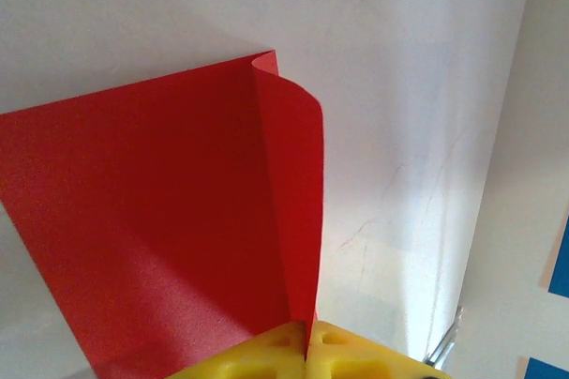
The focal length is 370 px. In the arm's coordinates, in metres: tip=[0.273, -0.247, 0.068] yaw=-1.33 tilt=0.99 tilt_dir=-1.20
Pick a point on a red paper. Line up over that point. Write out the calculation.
Red paper: at (161, 198)
Spot straight below the gripper: (179, 283)
Gap right in the image ≈ -0.003 m
Gap up in the image ≈ 0.030 m
Image right, in the arm's axes = (cos(yaw), sin(yaw)) = (cos(-1.33), sin(-1.33)) = (0.238, -0.971)
Image up, in the arm's axes = (-sin(yaw), cos(yaw)) = (0.971, 0.238)
Move = gap right * image right + gap up * image up = -0.003 * (0.238, -0.971) + 0.030 * (0.971, 0.238) = (0.028, 0.010) m
New position = tip + move = (0.273, -0.247) + (0.028, 0.010) = (0.301, -0.237) m
Distance to move = sqrt(0.028^2 + 0.010^2) = 0.030 m
Lined up before the move (within 0.02 m)? 0.030 >= 0.02, so no
